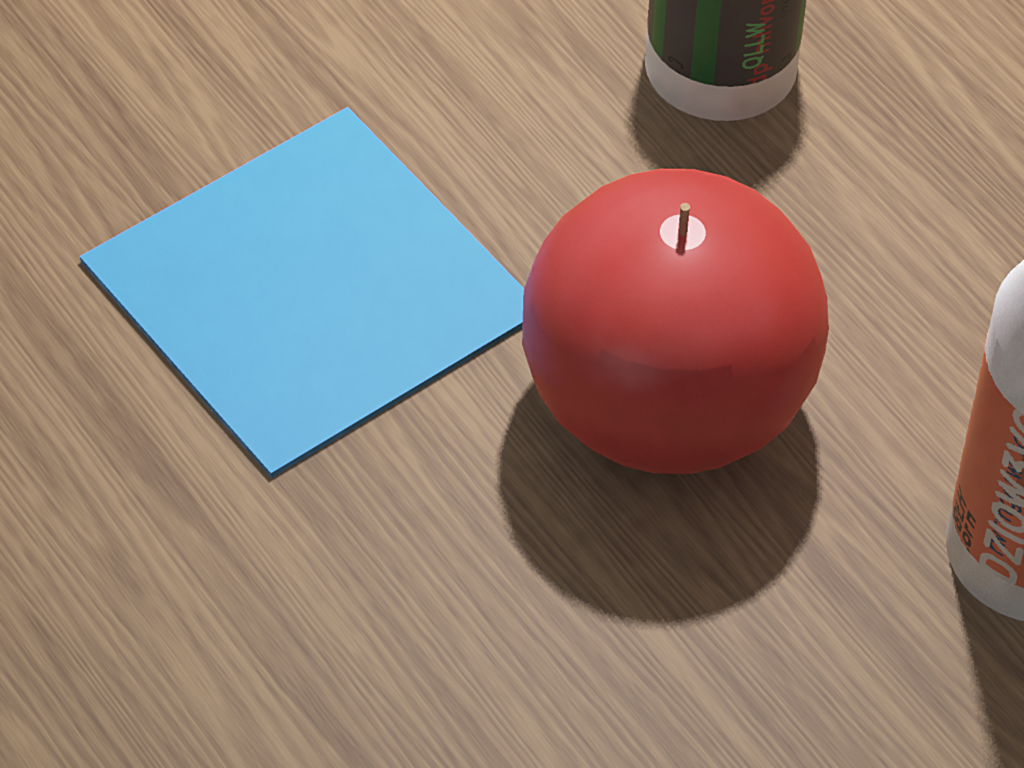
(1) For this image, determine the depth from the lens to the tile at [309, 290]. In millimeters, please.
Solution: 966mm from the camera.
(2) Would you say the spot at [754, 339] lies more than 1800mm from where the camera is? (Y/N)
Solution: N
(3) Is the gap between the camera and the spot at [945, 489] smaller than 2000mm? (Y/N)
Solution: Y
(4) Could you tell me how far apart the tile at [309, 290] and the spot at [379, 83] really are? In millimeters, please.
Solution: roughly 81mm
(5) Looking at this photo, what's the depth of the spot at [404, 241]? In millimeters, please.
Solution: Approximately 977mm.
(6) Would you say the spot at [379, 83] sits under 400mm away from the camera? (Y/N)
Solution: N
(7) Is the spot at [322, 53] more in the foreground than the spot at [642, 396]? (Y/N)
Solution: N
